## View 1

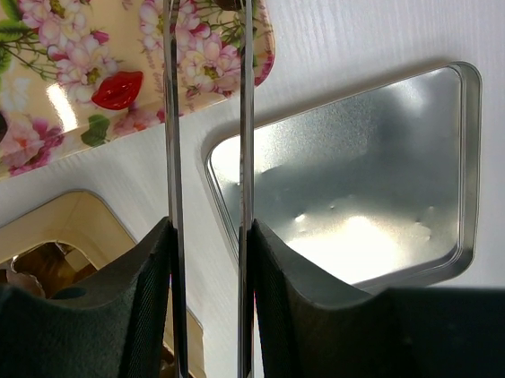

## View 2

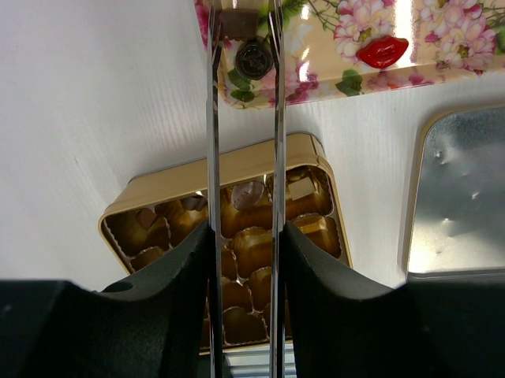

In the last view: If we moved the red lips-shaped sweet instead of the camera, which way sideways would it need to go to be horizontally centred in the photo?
left
